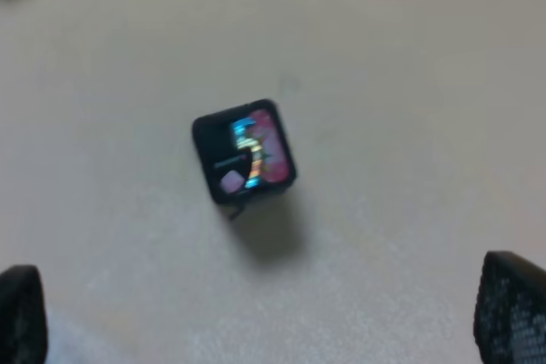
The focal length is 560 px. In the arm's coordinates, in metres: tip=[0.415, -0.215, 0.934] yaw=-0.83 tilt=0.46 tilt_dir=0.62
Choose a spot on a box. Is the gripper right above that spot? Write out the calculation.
Box: at (245, 152)
Where the gripper would land: (232, 228)
Gap right in the image ≈ 0.003 m
Gap up in the image ≈ 0.040 m
Image right, in the arm's axes = (cos(yaw), sin(yaw)) = (cos(-0.83), sin(-0.83)) = (0.675, -0.738)
Image up, in the arm's axes = (-sin(yaw), cos(yaw)) = (0.738, 0.675)
Move = gap right * image right + gap up * image up = 0.003 * (0.675, -0.738) + 0.040 * (0.738, 0.675) = (0.032, 0.025) m
Target = tip + move = (0.415, -0.215) + (0.032, 0.025) = (0.447, -0.190) m
Length of the move = sqrt(0.032^2 + 0.025^2) = 0.041 m
Lined up (within 0.02 m)? 0.041 >= 0.02, so no
